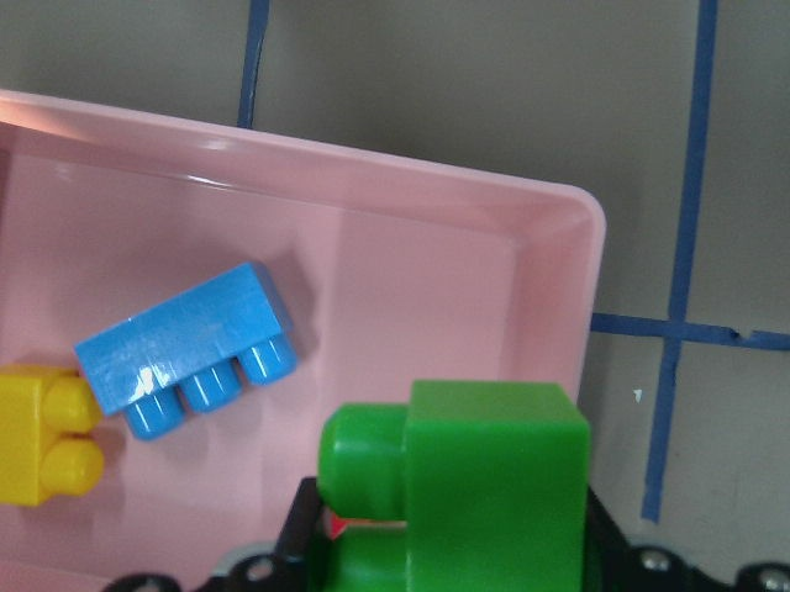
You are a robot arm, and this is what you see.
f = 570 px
- Could a parallel gripper set to 10 cm close around the blue block? Write 1 for yes and 0 for no.
- 1
- Estimate the physical length of the blue block from the picture. (in cm)
- Looks like 9.7 cm.
- Along the viewing direction, how far away is the blue block, in cm?
- Roughly 27.1 cm.
